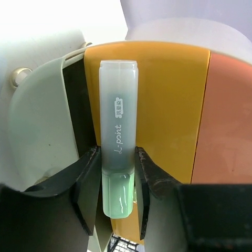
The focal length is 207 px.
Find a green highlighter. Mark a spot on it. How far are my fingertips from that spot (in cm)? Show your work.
Where the fingertips would meet: pixel (117, 151), depth ≈ 14.9 cm
Green highlighter: pixel (117, 105), depth ≈ 11.8 cm
Forward = object depth - fingertip depth = 11.8 - 14.9 = -3.1 cm
Right of the fingertips ≈ 0.1 cm
Down from the fingertips ≈ -3.0 cm
Total distance = √(forward² + right² + down²) = √((-3.1)² + 0.1² + (-3.0)²) = 4.3 cm
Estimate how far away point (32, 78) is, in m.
0.13
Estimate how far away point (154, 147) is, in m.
0.15
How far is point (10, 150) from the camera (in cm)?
20.8
